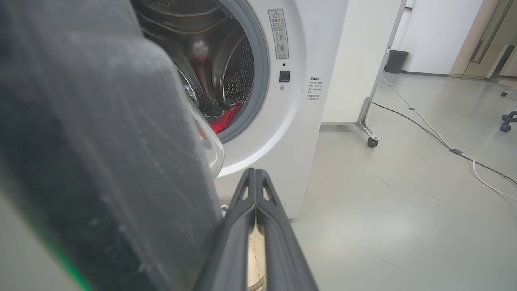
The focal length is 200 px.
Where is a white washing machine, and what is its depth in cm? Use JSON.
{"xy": [279, 73], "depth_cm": 38.6}
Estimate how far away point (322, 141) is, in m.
1.115
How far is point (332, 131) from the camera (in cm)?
122.7
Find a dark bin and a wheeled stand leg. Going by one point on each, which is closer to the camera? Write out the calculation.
Dark bin: at (397, 57), depth ≈ 267.0 cm
Wheeled stand leg: at (374, 138), depth ≈ 105.9 cm
Compare the depths: 105.9 < 267.0
Closer to the camera: wheeled stand leg
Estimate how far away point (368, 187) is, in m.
0.814
